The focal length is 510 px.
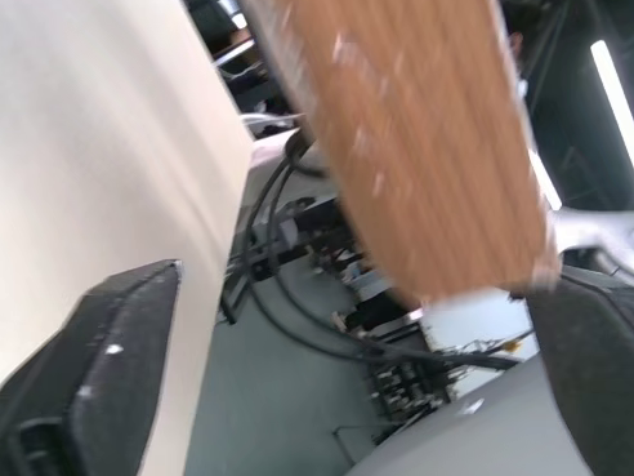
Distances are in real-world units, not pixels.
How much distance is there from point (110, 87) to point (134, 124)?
2.3 centimetres

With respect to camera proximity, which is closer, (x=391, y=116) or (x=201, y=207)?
(x=391, y=116)

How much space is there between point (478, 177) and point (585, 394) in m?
0.040

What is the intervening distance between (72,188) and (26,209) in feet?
0.105

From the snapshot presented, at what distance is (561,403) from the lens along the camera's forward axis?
87 millimetres

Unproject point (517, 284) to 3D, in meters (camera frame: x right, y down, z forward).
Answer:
(0.039, 0.009, 0.099)

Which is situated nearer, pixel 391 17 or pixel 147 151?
pixel 391 17

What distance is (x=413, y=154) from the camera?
0.089 meters

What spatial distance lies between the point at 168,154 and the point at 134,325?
25.5 cm

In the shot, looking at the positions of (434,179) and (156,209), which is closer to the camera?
(434,179)

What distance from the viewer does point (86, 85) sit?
0.822ft

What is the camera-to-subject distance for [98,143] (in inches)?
9.43

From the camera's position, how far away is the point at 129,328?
7.5 cm

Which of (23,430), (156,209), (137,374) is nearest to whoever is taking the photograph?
(23,430)

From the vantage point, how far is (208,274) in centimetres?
30.1

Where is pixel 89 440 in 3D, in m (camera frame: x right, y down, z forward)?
(-0.029, 0.026, 0.062)

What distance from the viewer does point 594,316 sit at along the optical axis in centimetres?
8.0

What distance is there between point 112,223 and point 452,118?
17.8 cm

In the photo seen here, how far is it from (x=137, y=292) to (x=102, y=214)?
0.154m

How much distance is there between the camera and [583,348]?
81 mm

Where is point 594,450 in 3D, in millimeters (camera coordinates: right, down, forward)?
(43, 33, 77)

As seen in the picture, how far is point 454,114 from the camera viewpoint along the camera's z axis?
0.288 feet

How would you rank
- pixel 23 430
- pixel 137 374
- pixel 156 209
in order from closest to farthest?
pixel 23 430, pixel 137 374, pixel 156 209
